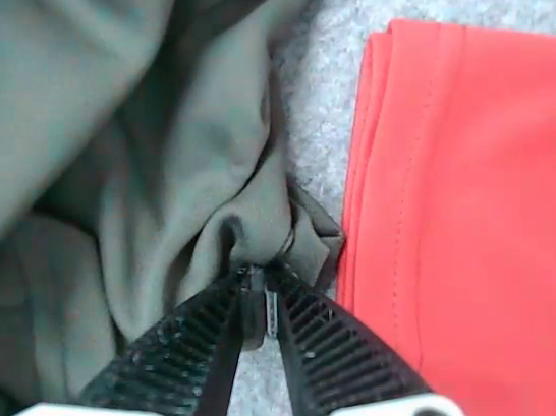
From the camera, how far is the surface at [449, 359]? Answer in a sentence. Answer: The surface at [449, 359] sits about 12.4 centimetres away.
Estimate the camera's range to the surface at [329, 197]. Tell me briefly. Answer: Close to 12.0 centimetres.
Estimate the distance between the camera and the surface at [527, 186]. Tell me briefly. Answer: Roughly 12.0 centimetres.
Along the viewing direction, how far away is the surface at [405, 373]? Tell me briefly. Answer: Maybe 8.6 centimetres.
